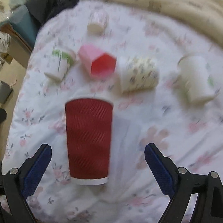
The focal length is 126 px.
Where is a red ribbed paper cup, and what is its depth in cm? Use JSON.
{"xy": [89, 142], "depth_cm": 17.0}
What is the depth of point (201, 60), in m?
0.154
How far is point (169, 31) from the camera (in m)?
0.265
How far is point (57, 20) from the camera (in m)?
0.511
